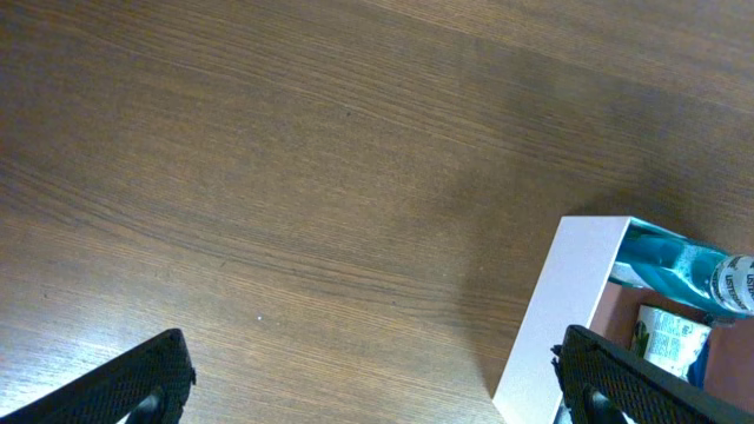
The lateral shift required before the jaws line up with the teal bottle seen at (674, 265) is 18.2 centimeters to the right.
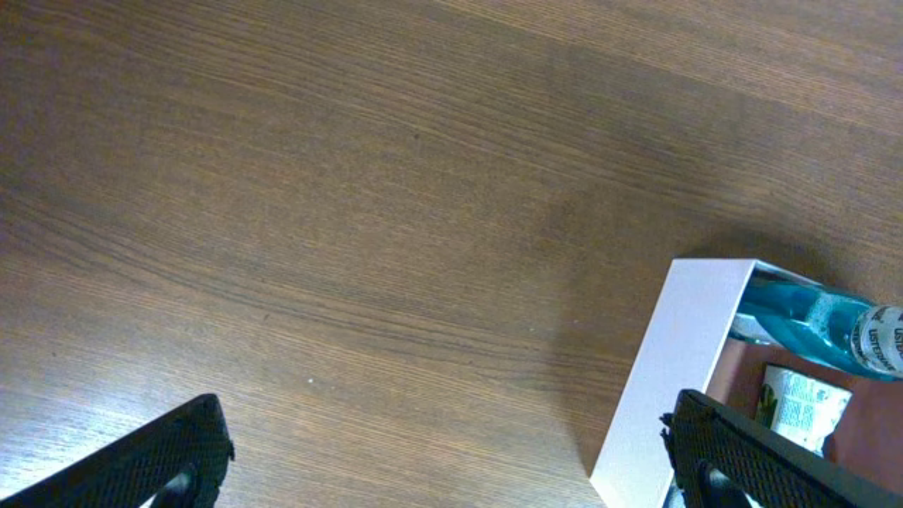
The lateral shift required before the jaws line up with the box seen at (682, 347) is 15.5 centimeters to the right.
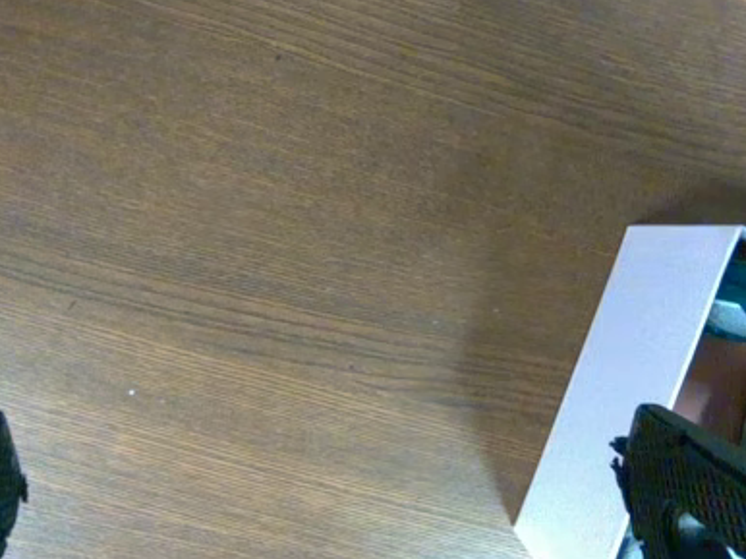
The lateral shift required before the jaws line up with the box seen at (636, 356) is 15.3 centimeters to the right.
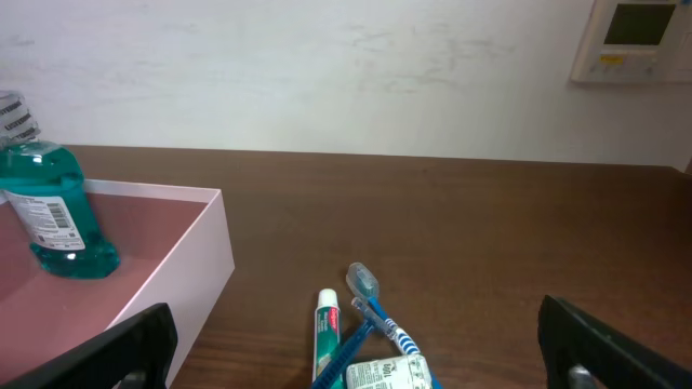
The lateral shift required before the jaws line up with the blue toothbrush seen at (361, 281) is 1.6 centimeters to the right.
